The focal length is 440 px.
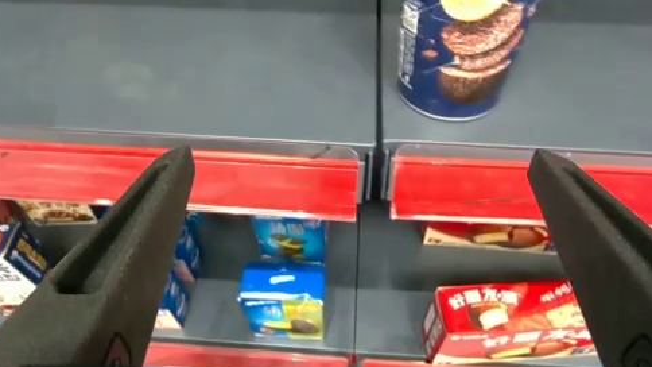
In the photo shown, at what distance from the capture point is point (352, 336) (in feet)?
1.965

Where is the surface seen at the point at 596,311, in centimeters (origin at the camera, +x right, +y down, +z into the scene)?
(5.8, 2.7, 9.4)

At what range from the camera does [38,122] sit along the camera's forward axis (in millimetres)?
280

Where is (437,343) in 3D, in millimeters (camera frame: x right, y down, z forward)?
(134, 191, 531)

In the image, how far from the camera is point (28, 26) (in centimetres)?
34.6

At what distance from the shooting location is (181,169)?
0.375 ft

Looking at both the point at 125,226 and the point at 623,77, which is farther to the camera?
the point at 623,77

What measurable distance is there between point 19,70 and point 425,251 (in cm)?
54.2

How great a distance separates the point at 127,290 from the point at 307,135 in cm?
19.4

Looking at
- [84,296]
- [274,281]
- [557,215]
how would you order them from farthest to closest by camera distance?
[274,281]
[557,215]
[84,296]

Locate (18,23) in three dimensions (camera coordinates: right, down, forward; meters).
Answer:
(-0.240, -0.125, 0.349)

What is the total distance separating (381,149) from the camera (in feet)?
0.875

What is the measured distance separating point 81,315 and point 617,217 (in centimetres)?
10.6

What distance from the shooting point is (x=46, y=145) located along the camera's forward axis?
0.270m

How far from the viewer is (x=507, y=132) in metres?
0.266

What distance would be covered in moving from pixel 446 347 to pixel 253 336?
0.248 metres

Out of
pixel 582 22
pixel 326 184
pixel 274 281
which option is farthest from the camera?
pixel 274 281

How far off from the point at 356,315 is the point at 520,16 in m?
0.479

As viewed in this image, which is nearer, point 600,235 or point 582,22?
point 600,235

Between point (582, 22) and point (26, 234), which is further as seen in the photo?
point (26, 234)

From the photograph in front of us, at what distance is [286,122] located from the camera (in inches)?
10.93

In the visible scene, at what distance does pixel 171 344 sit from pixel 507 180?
513mm

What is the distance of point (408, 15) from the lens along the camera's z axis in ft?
0.787
